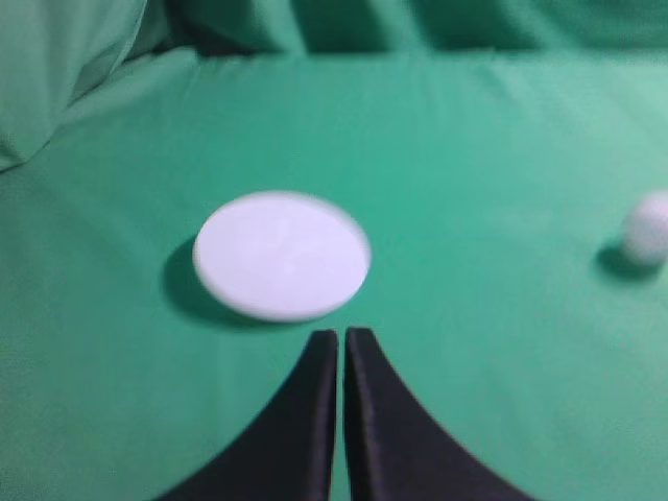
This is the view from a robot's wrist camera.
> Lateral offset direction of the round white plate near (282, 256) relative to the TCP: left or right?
left
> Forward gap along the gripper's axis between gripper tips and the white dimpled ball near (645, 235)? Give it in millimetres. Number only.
224
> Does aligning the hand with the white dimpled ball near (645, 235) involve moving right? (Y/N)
Y
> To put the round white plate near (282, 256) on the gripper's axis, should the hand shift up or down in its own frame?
down
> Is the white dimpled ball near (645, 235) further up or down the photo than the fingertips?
up
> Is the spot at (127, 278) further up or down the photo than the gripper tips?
up
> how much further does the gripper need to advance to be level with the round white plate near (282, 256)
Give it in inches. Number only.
8.4
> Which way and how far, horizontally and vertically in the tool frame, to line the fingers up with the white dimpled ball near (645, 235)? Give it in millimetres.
right: 205; down: 53
